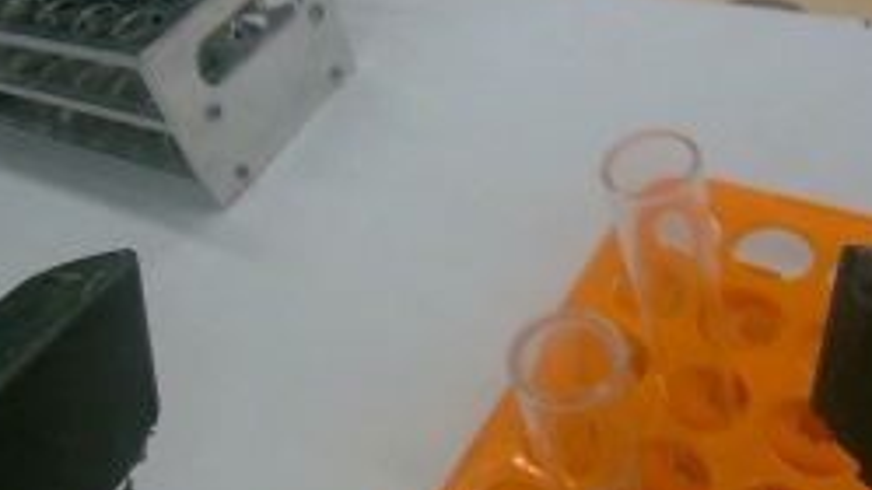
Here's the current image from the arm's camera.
Prompt: On a centred gripper, which side is a bumper pad against the test tube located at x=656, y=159 least needed, left or right?
Response: Left

Prompt: In normalised coordinates running from -1 at the left edge to +1 at the right edge, is the test tube's horizontal coordinate positive or negative?
Response: Positive

